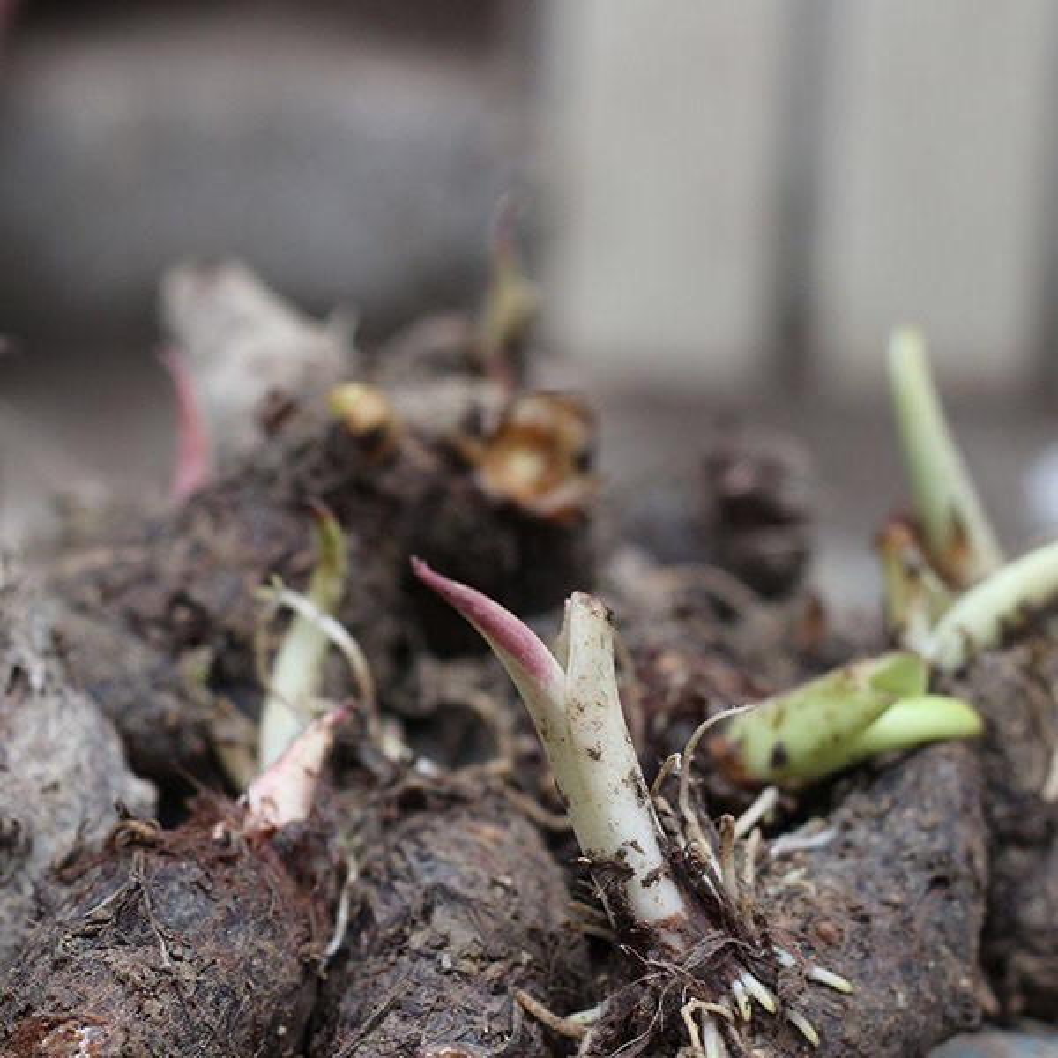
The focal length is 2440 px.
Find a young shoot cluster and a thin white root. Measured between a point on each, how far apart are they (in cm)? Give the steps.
Young shoot cluster: pixel (635, 820), depth ≈ 35.1 cm
Thin white root: pixel (342, 910), depth ≈ 37.6 cm
Offset across the image ≈ 4.7 cm
Depth offset = 37.6 − 35.1 = 2.5 cm
Distance = √(offset across the image² + depth offset²) = √(4.7² + 2.5²) = 5.3 cm
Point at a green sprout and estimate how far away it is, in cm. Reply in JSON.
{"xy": [307, 646], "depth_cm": 41.9}
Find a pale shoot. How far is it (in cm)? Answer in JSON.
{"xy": [586, 746], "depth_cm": 34.7}
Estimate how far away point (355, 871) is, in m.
0.383
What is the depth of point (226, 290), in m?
0.554
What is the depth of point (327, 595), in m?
0.418
